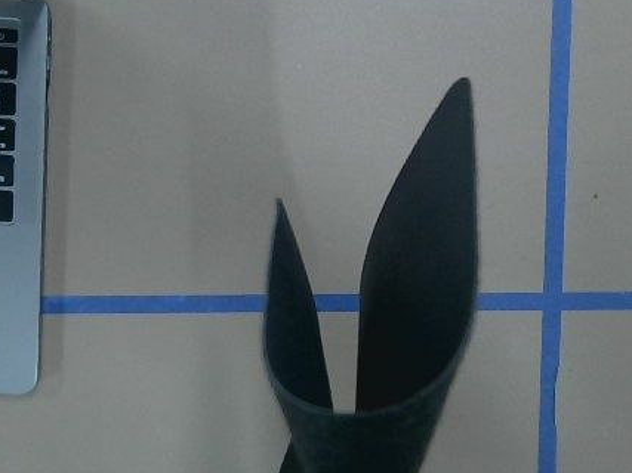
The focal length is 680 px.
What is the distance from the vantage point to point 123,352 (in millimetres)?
376

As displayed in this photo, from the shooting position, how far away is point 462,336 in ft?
0.420

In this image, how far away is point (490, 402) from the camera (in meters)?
0.384

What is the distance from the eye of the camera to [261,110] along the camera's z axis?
35.5 cm

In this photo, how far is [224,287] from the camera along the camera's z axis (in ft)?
1.216

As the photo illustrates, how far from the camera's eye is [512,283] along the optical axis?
1.223 feet

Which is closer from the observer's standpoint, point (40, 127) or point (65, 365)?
point (40, 127)

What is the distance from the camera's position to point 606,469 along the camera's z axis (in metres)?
0.391

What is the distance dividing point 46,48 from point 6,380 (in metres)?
0.181

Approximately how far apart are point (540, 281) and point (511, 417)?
7.7 centimetres

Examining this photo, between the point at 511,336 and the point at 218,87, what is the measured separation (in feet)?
0.677

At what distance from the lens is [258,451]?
0.386 meters

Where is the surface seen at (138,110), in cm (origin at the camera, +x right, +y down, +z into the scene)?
(-9.4, -6.7, 35.4)

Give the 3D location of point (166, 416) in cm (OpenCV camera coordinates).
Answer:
(-8.3, 9.9, 38.2)

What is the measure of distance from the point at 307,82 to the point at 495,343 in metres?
0.174

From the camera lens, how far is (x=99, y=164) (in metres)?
0.359

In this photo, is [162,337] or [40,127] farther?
[162,337]

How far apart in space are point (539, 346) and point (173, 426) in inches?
8.06

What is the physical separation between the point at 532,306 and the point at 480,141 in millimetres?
94

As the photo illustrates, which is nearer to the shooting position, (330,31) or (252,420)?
(330,31)

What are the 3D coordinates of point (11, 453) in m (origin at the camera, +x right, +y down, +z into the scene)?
(-0.170, 0.121, 0.385)
